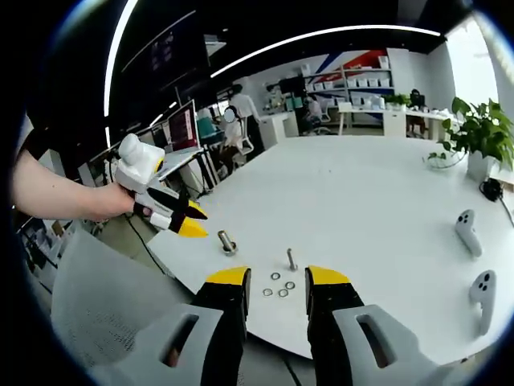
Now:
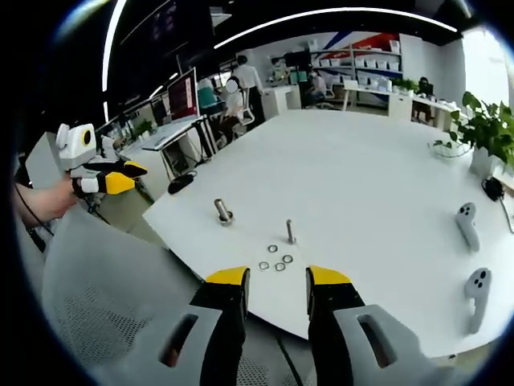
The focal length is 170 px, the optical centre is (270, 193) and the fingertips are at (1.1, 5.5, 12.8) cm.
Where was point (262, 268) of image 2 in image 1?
[266, 295]
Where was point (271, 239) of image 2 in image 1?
[274, 267]
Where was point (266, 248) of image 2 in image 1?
[269, 276]
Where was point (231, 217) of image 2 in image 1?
[235, 248]
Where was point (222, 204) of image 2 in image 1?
[226, 235]
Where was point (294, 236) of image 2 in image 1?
[295, 263]
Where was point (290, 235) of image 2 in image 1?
[291, 262]
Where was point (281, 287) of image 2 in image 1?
[285, 312]
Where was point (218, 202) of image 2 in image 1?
[222, 233]
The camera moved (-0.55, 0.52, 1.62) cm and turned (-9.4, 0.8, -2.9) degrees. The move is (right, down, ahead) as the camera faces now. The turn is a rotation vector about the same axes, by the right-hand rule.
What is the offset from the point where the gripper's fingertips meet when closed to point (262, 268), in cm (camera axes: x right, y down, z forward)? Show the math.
In image 1: (266, 295)
Lens distortion: too large to triangulate
Depth ≈ 27.8 cm
Right of the camera ≈ -1.4 cm
Down from the camera ≈ 13.3 cm
From the fingertips = (right, down, depth) - fingertips = (-1.4, 13.3, 27.8) - (1.1, 5.5, 12.8) = (-2.5, 7.8, 15.0) cm
Between the fingers? no
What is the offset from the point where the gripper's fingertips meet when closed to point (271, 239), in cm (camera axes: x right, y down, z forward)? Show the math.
In image 1: (274, 267)
Lens distortion: small
Without the rotation = (274, 267) rotated by (9.4, -0.8, 2.9) degrees = (269, 236)
Parallax in y = 236 - 239 = -3 px, too small to triangulate
Depth ≈ 32.6 cm
Right of the camera ≈ 0.2 cm
Down from the camera ≈ 9.1 cm
From the fingertips = (right, down, depth) - fingertips = (0.2, 9.1, 32.6) - (1.1, 5.5, 12.8) = (-0.9, 3.6, 19.8) cm
Between the fingers? no
